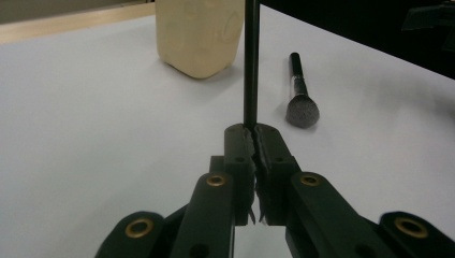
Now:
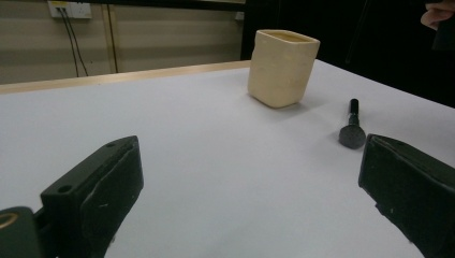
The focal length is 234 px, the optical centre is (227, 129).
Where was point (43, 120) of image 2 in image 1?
out of view
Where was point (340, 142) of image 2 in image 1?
[289, 121]
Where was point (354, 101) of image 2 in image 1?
[295, 56]
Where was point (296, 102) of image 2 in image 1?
[228, 66]
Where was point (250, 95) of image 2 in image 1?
[164, 61]
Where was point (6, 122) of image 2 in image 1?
out of view
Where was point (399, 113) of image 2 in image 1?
[340, 64]
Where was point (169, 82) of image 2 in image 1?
[24, 52]
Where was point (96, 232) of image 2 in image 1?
on the gripper
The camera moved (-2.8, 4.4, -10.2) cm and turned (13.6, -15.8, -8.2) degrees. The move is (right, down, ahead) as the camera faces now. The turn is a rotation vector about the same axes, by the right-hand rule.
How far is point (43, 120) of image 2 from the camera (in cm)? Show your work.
In image 1: out of view, so can't triangulate
Depth by eye ≈ 28.2 cm
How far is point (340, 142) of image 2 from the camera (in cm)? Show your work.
In image 1: (289, 121)
Lens distortion: small
Corrected for the turn = (289, 121) rotated by (-13.6, 15.8, 8.2) degrees = (365, 196)
Shift in y = 196 - 142 = 54 px
Pixels from centre = 196 - 129 = 67 px
Depth = (focal length · move down - pixels from centre · move ahead) / shift = (234 · 4.4 - 67 · (-10.2)) / 54 = (1029.6 - (-683.4)) / 54 = 1713 / 54 = 31.7 cm
